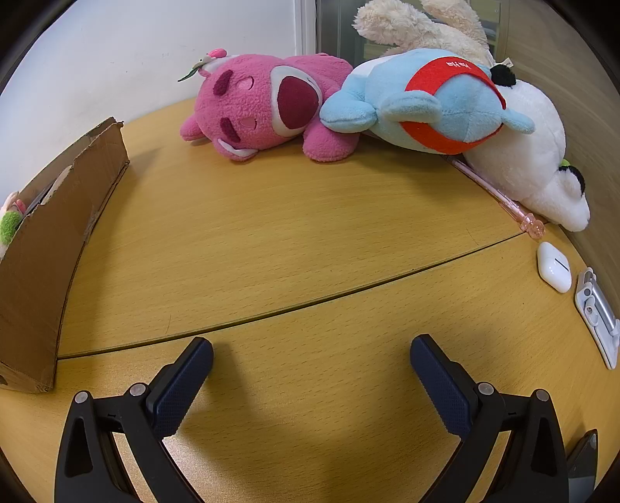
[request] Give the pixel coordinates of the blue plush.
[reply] (422,104)
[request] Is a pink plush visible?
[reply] Yes
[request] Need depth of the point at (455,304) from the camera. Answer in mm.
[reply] 125 mm
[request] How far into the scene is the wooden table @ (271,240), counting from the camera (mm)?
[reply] 157 mm
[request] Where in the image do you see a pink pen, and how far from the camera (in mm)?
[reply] (500,195), 183 mm
